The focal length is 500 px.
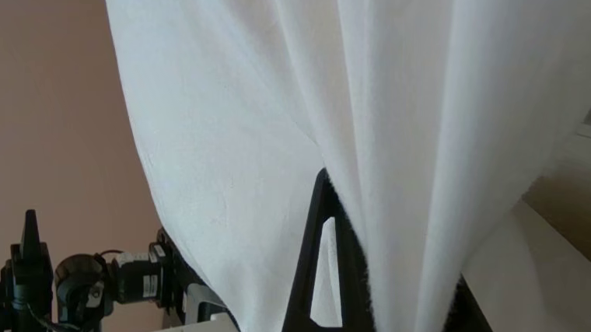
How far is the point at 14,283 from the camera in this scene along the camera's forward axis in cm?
76.6

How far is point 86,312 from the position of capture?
2.673 feet

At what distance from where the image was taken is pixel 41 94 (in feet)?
6.133

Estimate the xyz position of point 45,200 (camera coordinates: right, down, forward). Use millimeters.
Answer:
(-907, 131, 1891)

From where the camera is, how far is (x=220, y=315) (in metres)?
0.671

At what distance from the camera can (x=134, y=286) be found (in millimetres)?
836

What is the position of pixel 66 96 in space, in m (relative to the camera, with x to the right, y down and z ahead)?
(-0.824, -0.249, 1.896)

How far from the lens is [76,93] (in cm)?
188.9

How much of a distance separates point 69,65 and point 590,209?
1.762 meters

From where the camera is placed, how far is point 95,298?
0.816 m

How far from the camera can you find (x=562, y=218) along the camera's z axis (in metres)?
0.767

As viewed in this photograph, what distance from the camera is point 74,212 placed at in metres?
1.869

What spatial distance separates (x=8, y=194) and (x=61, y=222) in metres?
0.244

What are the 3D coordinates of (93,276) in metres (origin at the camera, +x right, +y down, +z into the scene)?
(-0.321, 0.177, 0.816)
